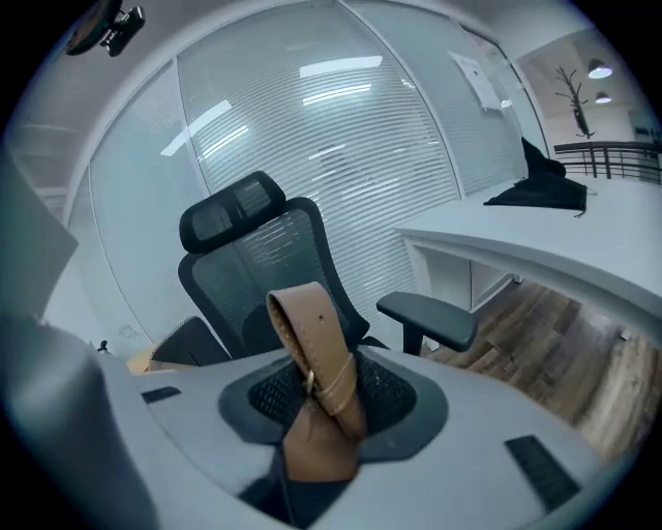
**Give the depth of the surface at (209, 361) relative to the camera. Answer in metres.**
0.473

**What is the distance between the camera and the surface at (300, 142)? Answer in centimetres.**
49.7

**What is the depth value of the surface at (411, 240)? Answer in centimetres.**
55.1

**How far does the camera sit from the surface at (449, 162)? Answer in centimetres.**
54.5

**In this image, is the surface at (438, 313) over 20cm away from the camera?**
Yes.

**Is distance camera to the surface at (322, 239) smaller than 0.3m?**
No.

